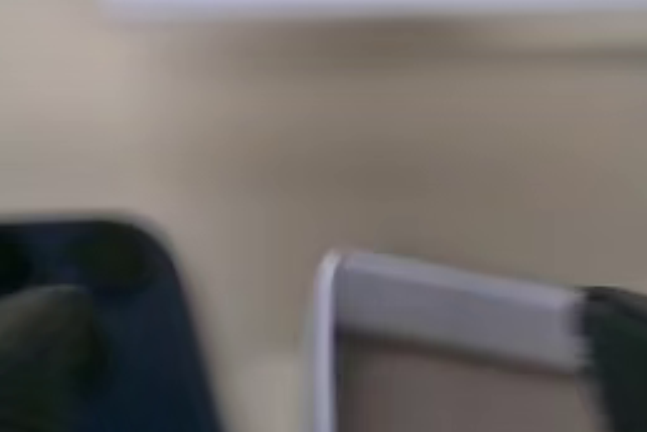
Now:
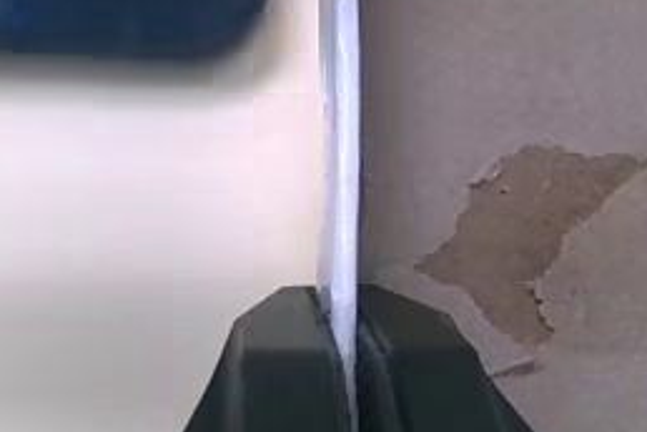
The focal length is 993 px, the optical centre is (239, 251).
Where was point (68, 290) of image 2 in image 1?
out of view
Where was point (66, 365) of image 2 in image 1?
out of view
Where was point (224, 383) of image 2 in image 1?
on the gripper
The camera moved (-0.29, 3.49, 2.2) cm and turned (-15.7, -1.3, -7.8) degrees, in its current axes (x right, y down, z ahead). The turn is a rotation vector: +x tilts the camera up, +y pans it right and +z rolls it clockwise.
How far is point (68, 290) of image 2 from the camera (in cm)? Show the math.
Match in image 1: out of view, so can't triangulate
Depth by eye ≈ 10.6 cm
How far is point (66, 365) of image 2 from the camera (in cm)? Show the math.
Match in image 1: out of view, so can't triangulate
Depth by eye ≈ 10.3 cm
